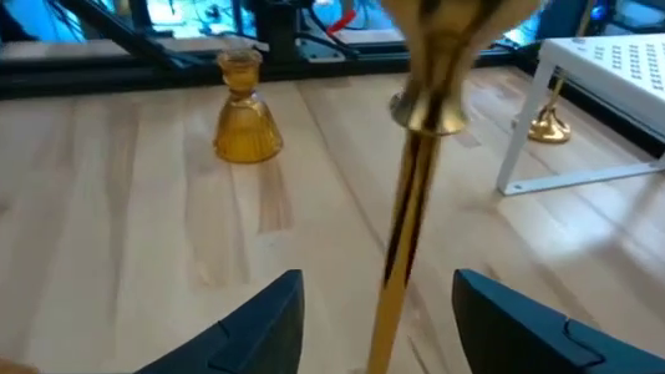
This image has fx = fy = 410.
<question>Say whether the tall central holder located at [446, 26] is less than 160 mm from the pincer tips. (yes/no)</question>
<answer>Yes.</answer>
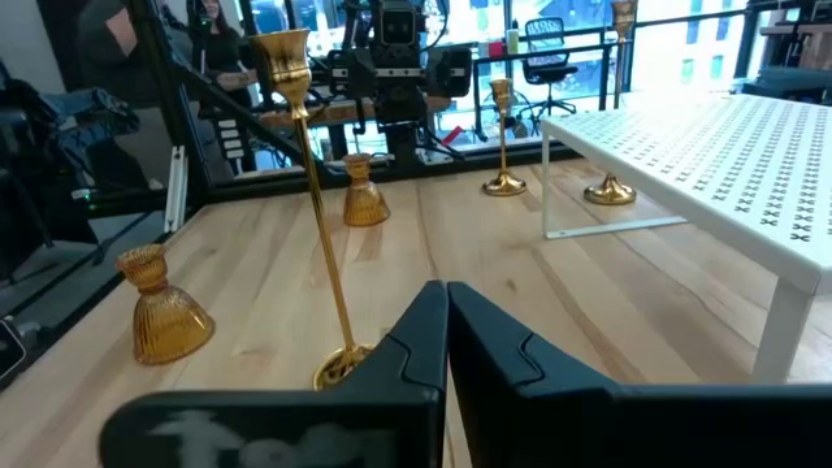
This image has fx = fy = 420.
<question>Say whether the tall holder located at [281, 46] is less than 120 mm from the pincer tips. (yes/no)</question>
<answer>No.</answer>
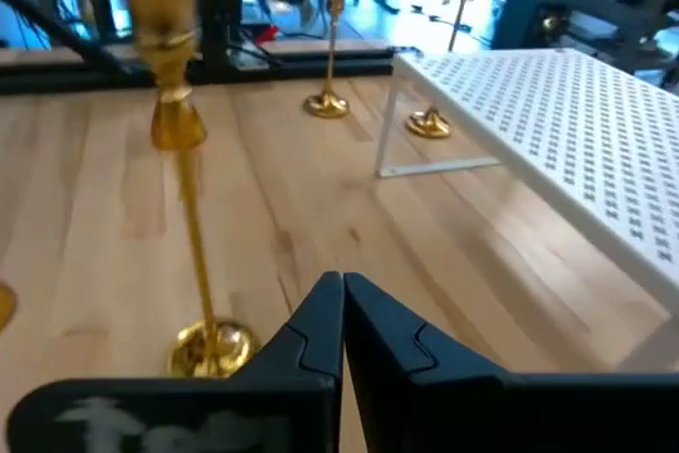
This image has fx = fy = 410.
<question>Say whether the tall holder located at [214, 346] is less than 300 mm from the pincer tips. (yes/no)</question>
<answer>Yes.</answer>
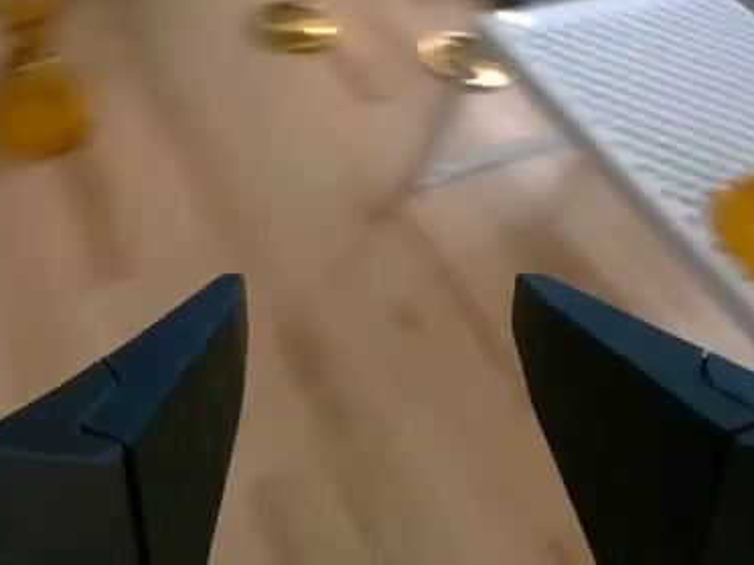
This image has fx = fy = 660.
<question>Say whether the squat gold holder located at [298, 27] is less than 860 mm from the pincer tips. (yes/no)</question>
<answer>Yes.</answer>
